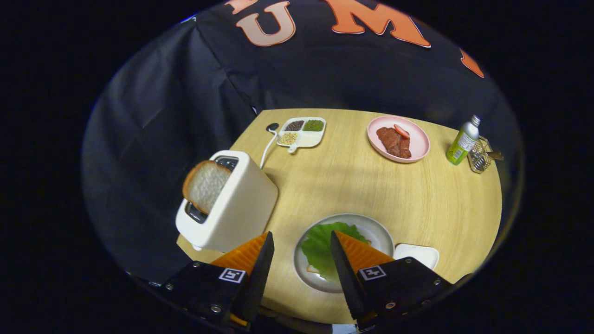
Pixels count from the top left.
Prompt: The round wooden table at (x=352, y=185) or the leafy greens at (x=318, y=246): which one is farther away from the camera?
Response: the round wooden table

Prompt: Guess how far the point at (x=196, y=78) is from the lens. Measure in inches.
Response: Around 22.0 inches.

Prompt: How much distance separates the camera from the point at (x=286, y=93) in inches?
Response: The depth is 29.3 inches.

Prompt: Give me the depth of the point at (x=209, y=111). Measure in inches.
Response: 29.4 inches from the camera.

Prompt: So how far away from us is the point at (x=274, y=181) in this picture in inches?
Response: 16.7 inches.

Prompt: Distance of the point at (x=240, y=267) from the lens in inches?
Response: Depth: 3.0 inches.

